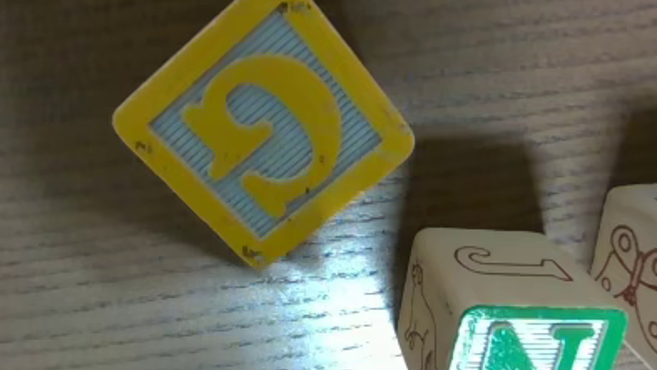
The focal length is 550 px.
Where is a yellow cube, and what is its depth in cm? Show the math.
Pixel: (263, 124)
Edges: (192, 41), (341, 206)
Apparent size = sqrt((341 - 192)^2 + (206 - 41)^2) = 222 px
Physical size: about 2.9 cm
Distance from the camera = focal length * physical size / apparent size = 550 * 2.9 / 222 = 7.2 cm
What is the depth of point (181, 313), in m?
0.117
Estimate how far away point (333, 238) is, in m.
0.112
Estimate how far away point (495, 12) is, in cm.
9.8
